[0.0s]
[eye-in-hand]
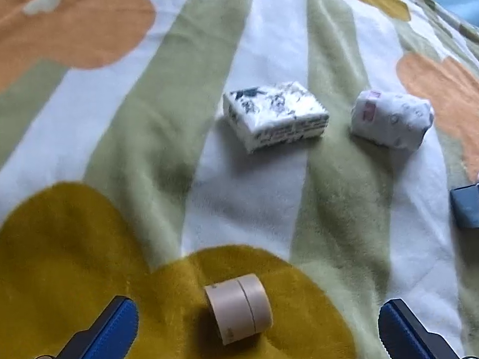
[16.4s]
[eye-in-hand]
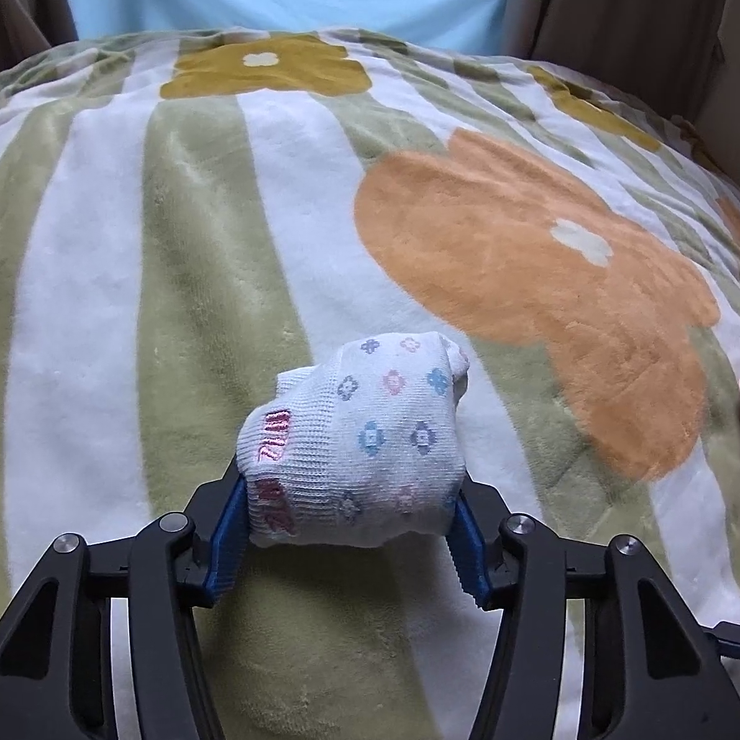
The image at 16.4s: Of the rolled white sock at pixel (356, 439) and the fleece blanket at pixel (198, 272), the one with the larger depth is the fleece blanket.
